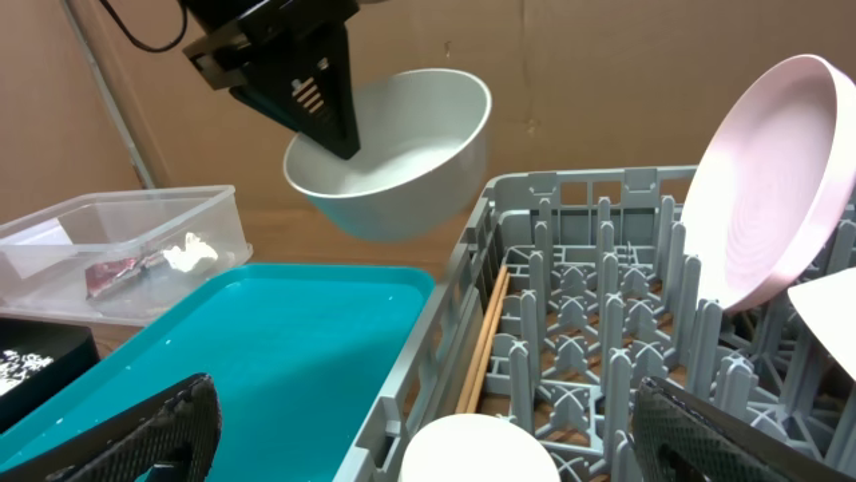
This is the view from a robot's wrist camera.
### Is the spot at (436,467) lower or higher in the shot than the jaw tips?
lower

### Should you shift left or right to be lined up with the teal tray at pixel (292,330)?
left

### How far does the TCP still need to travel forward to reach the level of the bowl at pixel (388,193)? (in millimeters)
around 131 millimeters

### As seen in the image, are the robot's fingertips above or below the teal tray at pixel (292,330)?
below

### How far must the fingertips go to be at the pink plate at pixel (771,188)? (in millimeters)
around 332 millimeters

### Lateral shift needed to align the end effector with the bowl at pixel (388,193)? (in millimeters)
left by 18 millimeters

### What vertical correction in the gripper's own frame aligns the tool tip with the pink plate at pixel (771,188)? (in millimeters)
down by 22 millimeters

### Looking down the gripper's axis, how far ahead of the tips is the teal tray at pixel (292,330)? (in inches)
around 11.6 inches

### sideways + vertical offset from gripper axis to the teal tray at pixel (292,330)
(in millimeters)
left by 138 millimeters; down by 199 millimeters

